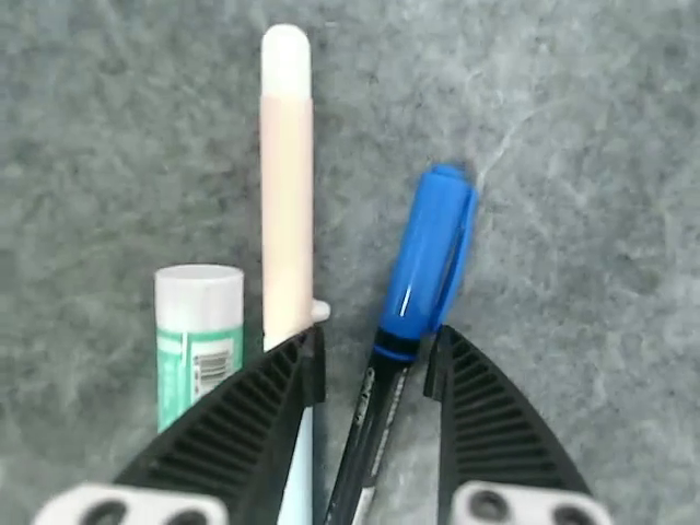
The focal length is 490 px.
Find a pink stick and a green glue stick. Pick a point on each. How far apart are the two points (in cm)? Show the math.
Pink stick: pixel (287, 164), depth: about 11.5 cm
Green glue stick: pixel (198, 329), depth: about 11.2 cm
Offset in the image plane: about 4.3 cm
Depth offset = 11.5 - 11.2 = 0.3 cm
Distance = sqrt(offset in the image plane^2 + depth offset^2) = sqrt(4.3^2 + 0.3^2) = 4.3 cm
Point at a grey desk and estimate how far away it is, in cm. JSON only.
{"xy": [569, 131], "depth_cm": 12.3}
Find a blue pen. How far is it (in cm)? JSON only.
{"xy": [426, 257], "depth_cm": 11.9}
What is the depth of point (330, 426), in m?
0.131
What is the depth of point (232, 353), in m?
0.118
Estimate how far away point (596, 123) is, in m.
0.123
